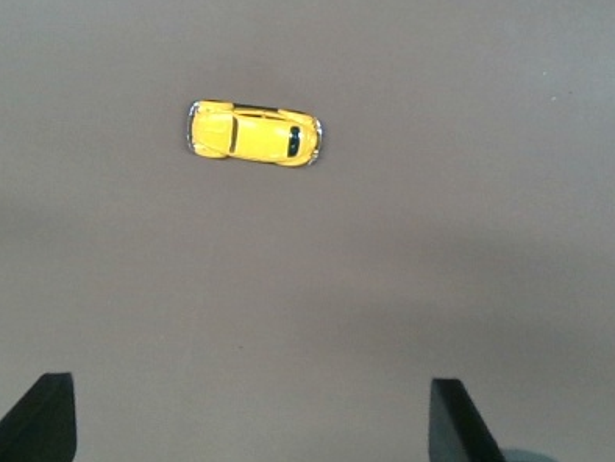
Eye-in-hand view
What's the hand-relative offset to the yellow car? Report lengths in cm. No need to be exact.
5 cm left; 5 cm up; 34 cm forward
